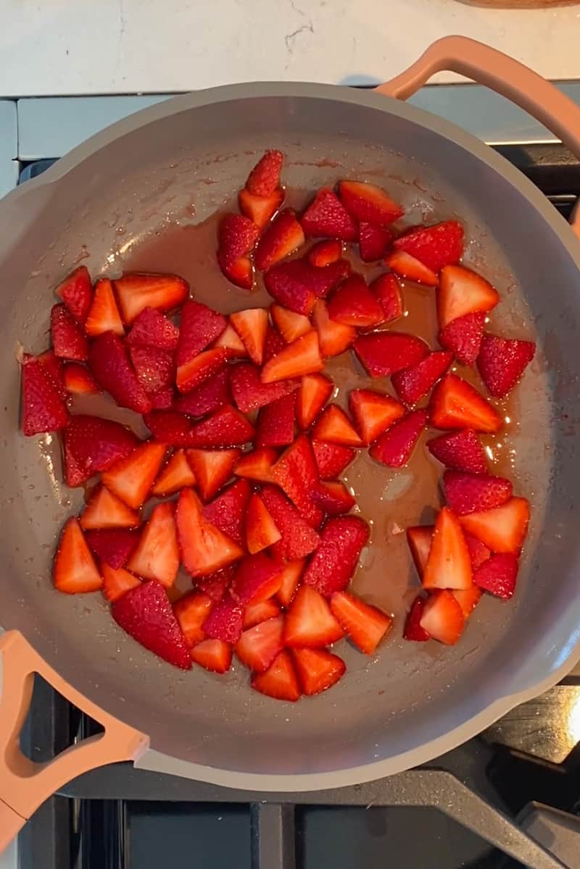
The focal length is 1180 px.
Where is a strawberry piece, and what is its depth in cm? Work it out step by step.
Position in the image: (152, 622)
Opposite edges: (127, 591), (188, 669)
Size in pixels = sqrt((188 - 127)**2 + (669 - 591)**2) = 99 px
Actual size ~ 4.2 cm
Depth = focal length * actual size / size in pixels = 1180 * 4.2 / 99 = 50.1 cm
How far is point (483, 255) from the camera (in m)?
0.508
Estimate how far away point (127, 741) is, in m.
0.441
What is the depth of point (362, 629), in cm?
50.1
